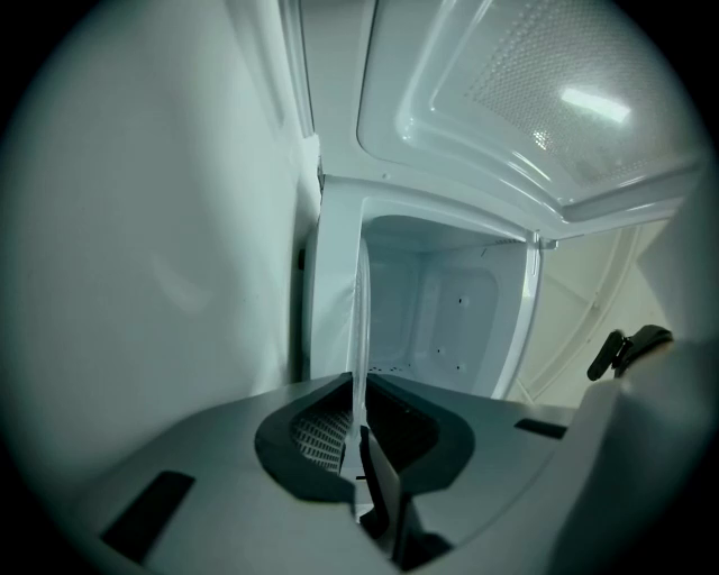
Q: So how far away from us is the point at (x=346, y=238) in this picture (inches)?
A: Approximately 4.3 in.
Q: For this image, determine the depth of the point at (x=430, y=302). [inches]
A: Approximately 13.7 in.
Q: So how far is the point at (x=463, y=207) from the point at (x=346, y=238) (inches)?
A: Approximately 3.6 in.
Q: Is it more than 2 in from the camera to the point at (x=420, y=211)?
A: Yes.
